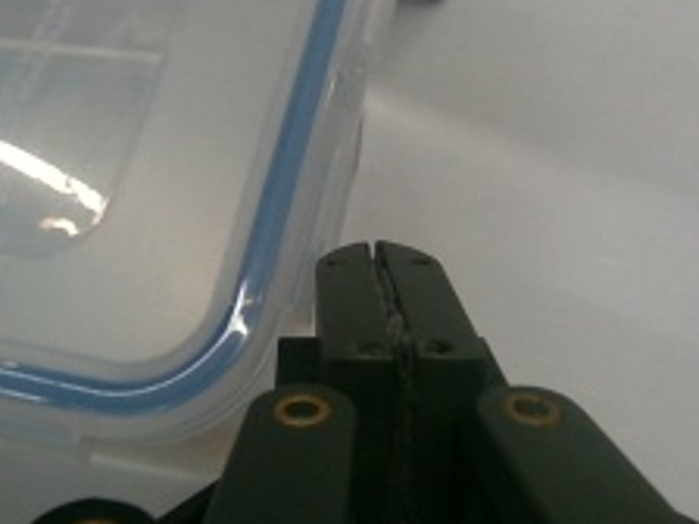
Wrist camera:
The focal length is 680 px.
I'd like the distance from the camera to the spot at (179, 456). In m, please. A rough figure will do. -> It's roughly 0.15 meters from the lens.
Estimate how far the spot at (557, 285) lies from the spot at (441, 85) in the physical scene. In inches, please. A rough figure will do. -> Roughly 3 inches.
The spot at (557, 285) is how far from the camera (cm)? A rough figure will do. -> Depth: 17 centimeters.
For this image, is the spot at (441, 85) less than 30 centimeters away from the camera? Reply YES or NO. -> YES
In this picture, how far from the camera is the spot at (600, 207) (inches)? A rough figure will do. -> About 7 inches from the camera.
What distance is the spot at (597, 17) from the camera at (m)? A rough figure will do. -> 0.20 meters or so.
